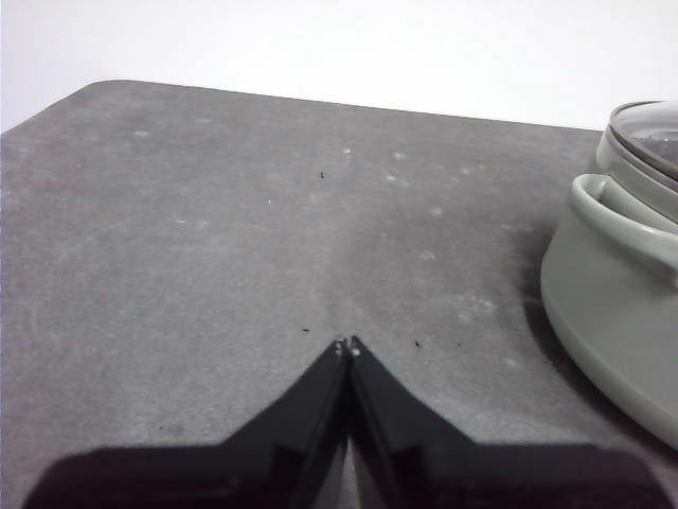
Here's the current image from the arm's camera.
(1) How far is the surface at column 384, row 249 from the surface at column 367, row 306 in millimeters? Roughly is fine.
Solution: Around 80 millimetres
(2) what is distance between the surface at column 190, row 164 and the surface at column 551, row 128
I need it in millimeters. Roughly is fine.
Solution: Around 551 millimetres
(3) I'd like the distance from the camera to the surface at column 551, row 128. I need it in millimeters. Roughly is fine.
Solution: Around 751 millimetres
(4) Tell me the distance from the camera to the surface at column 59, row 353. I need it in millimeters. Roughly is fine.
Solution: Around 274 millimetres
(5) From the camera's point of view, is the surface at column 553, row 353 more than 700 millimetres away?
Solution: No
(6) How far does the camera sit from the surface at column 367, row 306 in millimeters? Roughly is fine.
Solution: Around 339 millimetres
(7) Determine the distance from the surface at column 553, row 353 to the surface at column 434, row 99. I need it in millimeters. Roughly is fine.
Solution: Around 531 millimetres
